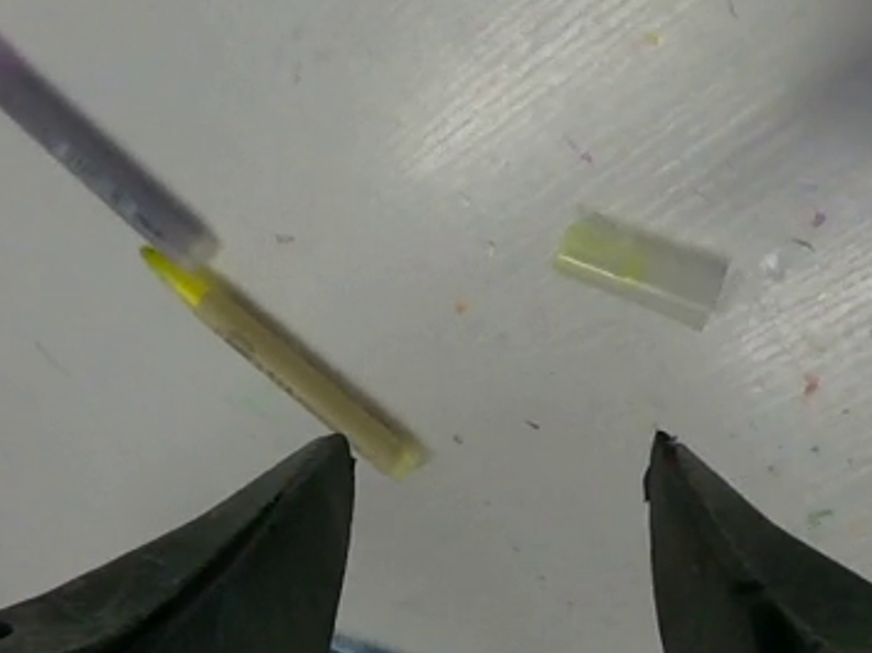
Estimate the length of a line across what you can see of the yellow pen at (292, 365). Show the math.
True span ≈ 10.4 cm
Edges: (149, 246), (414, 467)
Span in the image = √((414 − 149)² + (467 − 246)²) = 345 px
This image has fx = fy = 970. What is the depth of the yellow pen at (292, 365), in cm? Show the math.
Distance from the camera = focal length × true span ÷ span in the image = 970 × 10.4 ÷ 345 = 29.2 cm
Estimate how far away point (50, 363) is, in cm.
34.4
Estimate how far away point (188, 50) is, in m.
0.258
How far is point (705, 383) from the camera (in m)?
0.244
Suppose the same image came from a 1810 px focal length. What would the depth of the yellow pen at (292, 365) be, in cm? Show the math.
Distance from the camera = focal length × true span ÷ span in the image = 1810 × 10.4 ÷ 345 = 54.6 cm
